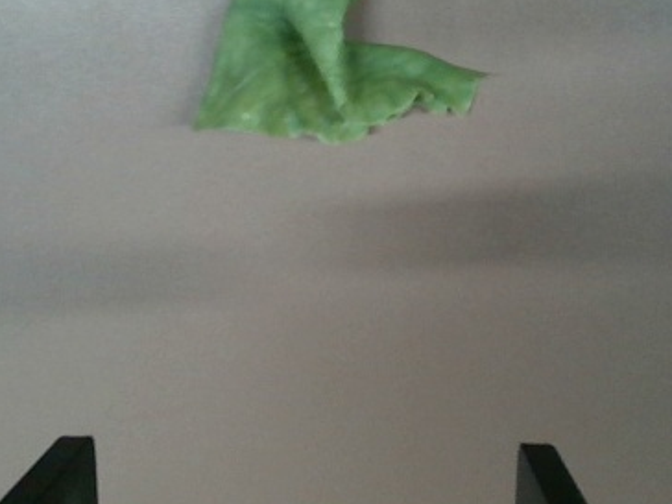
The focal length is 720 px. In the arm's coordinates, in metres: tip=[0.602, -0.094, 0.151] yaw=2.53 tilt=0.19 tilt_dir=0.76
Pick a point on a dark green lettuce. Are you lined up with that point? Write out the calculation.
Dark green lettuce: pixel (311, 34)
Where the gripper would land: (342, 253)
Gap right in the picture ≈ -0.008 m
Gap up in the picture ≈ 0.095 m
Picture right, in the arm's axes = (cos(yaw), sin(yaw)) = (cos(2.53), sin(2.53)) = (-0.819, 0.574)
Picture up, in the arm's axes = (-sin(yaw), cos(yaw)) = (-0.574, -0.819)
Move = gap right × picture right + gap up × picture up = -0.008 × (-0.819, 0.574) + 0.095 × (-0.574, -0.819) = (-0.048, -0.082) m
New position = tip + move = (0.602, -0.094) + (-0.048, -0.082) = (0.554, -0.176) m
Distance to move = √((-0.048)² + (-0.082)²) = 0.095 m
Lined up (within 0.02 m)? 0.095 ≥ 0.02, so no
